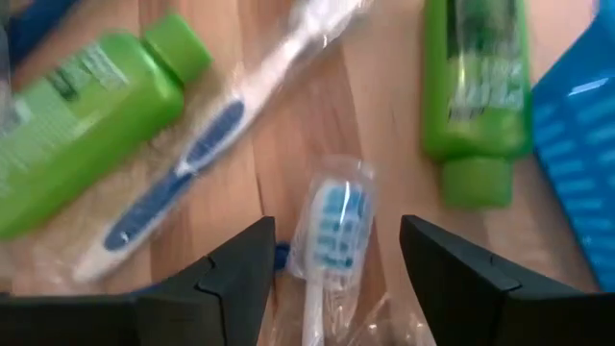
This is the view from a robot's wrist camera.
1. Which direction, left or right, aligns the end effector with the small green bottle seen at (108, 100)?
left
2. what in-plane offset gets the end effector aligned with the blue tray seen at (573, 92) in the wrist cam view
6.9 centimetres right / 4.5 centimetres up
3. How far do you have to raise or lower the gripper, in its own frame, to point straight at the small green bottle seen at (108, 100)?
4.2 centimetres up
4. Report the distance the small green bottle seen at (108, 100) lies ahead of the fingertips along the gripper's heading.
1.1 centimetres
